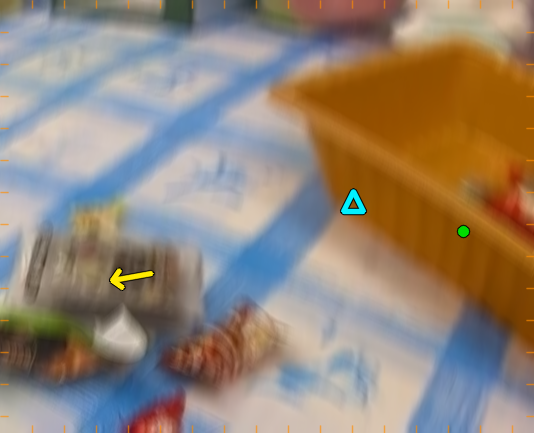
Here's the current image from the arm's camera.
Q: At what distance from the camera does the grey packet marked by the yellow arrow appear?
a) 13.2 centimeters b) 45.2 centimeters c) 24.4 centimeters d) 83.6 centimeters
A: c
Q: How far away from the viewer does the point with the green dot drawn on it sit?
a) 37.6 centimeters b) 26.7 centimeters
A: b
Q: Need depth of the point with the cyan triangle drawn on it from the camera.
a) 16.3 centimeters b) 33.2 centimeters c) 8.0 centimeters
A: b
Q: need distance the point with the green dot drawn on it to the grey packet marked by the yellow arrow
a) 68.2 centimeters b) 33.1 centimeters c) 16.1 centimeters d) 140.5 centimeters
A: c
